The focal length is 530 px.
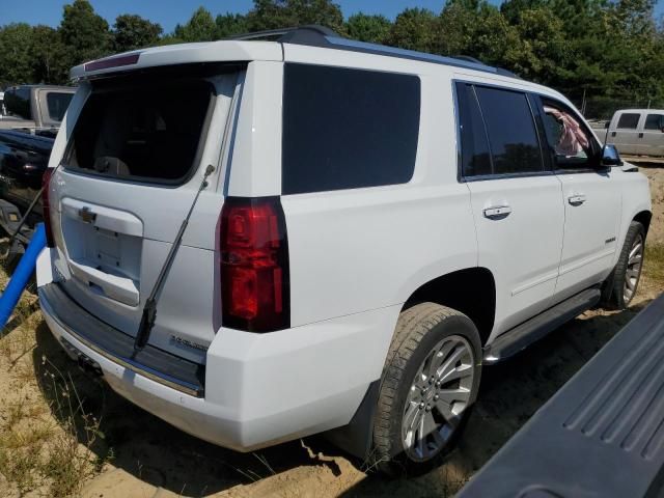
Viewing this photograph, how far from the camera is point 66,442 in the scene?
2.87m

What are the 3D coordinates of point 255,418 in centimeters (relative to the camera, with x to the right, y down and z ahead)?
(-28, 62, 193)

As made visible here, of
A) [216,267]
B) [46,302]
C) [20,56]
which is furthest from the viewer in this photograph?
[20,56]

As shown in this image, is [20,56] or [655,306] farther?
[20,56]

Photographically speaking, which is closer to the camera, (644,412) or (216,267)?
(644,412)

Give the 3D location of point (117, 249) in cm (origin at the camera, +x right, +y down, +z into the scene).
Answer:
(-96, 0, 238)

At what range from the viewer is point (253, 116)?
1903mm

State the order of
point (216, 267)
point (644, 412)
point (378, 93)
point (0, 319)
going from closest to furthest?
point (644, 412) → point (216, 267) → point (378, 93) → point (0, 319)

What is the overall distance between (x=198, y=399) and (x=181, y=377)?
131mm

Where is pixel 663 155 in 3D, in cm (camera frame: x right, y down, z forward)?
(1058, -300, 1698)

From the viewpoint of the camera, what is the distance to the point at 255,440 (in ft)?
6.53

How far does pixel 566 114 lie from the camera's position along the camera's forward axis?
3.94 meters

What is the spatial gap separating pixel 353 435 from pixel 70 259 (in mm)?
1728

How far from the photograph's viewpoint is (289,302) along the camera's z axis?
6.37ft

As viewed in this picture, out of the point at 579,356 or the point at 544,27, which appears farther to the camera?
the point at 544,27

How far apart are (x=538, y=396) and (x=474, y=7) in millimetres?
63395

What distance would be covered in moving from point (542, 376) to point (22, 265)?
363 cm

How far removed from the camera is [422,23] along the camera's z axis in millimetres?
50156

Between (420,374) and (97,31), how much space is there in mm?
63130

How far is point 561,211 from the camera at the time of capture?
11.0ft

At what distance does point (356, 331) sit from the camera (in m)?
2.14

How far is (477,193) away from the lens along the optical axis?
2699mm

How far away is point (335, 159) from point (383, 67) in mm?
547
